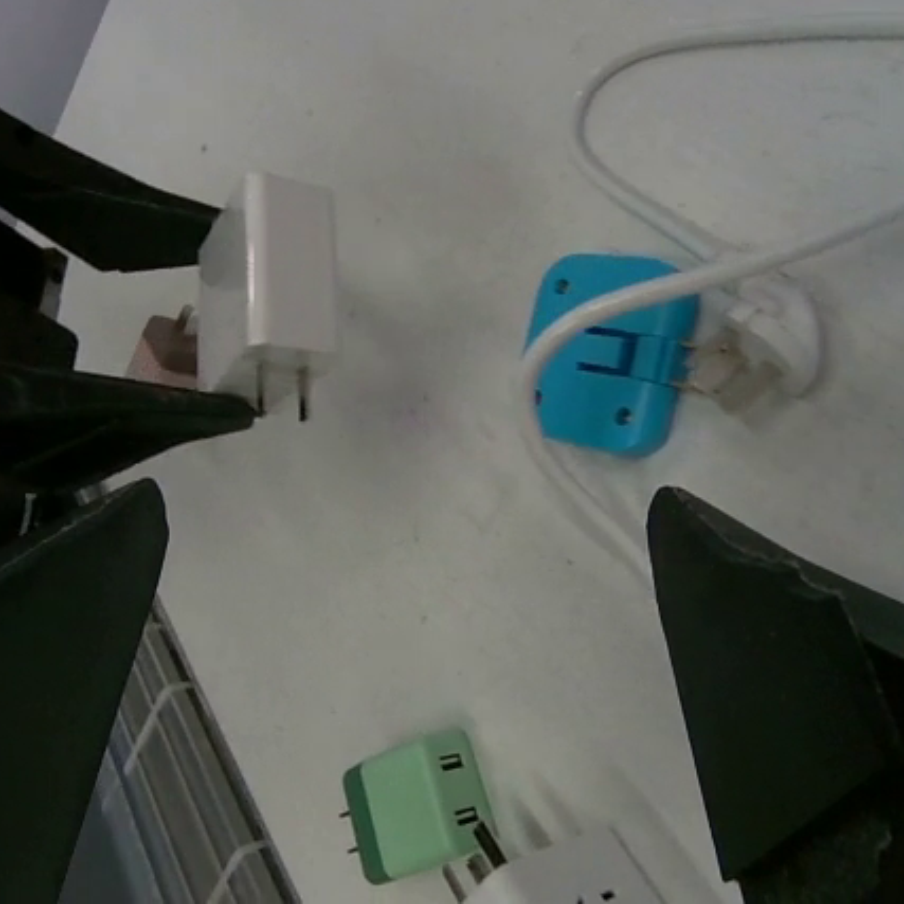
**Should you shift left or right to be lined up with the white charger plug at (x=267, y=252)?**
Left.

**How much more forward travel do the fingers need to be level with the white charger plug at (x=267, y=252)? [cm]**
About 10.0 cm.

